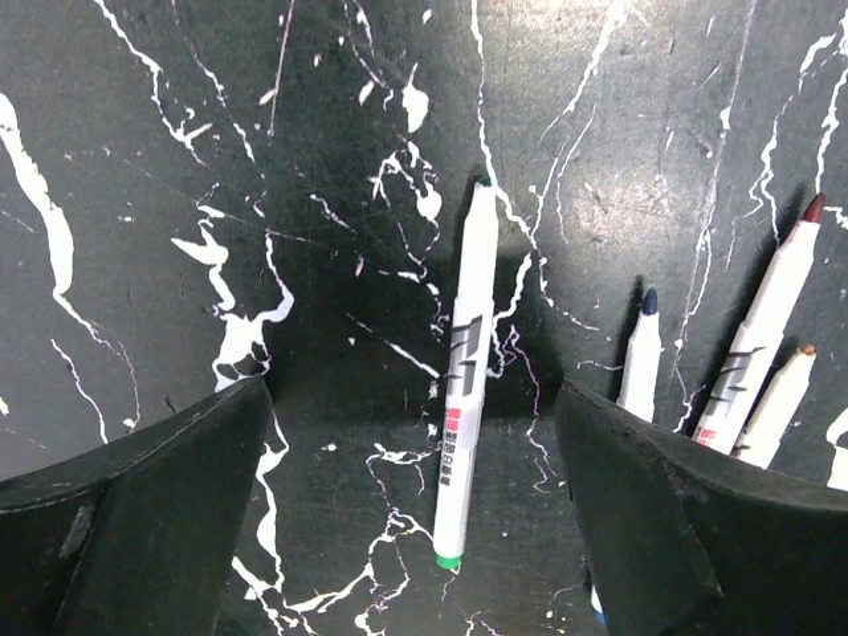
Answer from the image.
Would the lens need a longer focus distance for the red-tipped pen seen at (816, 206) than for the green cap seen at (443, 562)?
No.
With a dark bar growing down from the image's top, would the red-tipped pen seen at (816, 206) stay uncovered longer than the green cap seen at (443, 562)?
No.
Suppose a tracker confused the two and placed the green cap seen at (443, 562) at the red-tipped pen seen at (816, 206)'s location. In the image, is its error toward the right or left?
Right.
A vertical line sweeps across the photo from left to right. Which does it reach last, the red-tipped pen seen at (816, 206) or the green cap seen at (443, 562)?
The red-tipped pen.
